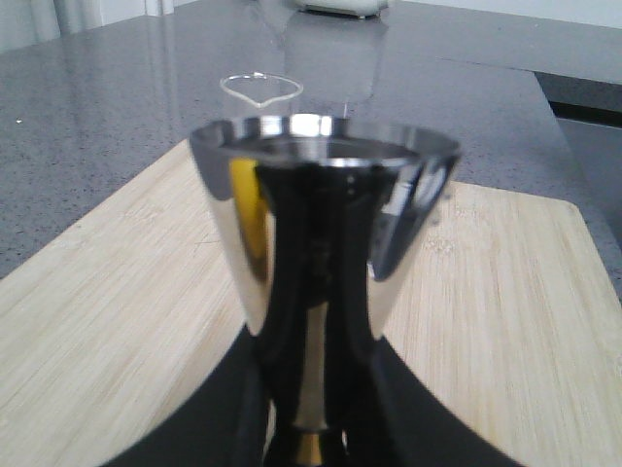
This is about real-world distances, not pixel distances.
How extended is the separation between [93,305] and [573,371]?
20.1cm

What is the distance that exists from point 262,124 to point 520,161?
14.47 inches

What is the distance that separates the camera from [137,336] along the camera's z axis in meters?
0.194

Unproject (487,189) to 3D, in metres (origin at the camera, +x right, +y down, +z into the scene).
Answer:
(0.120, -0.017, 0.329)

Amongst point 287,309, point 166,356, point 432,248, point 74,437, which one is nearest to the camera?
point 287,309

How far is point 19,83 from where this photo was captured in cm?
48.2

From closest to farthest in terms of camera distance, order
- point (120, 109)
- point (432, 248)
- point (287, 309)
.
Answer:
1. point (287, 309)
2. point (432, 248)
3. point (120, 109)

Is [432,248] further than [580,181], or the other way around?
[580,181]

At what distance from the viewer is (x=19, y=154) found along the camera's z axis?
1.165 feet

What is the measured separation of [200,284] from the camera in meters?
0.223

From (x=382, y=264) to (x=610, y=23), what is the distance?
1.357 meters

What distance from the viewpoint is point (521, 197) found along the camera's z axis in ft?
1.059

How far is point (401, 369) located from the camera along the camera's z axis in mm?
84

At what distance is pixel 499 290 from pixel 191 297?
0.481 ft

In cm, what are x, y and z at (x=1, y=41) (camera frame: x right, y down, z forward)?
(-36.2, -20.1, 56.3)

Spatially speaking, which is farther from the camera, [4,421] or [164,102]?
[164,102]

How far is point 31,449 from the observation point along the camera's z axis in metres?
0.152

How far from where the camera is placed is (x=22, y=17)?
580 millimetres

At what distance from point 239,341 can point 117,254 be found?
16.7cm

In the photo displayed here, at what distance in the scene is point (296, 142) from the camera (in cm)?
11.4

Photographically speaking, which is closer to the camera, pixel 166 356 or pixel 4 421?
pixel 4 421

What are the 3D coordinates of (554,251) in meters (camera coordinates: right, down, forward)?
(0.136, 0.021, 0.270)

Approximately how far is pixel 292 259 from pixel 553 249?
0.807 feet
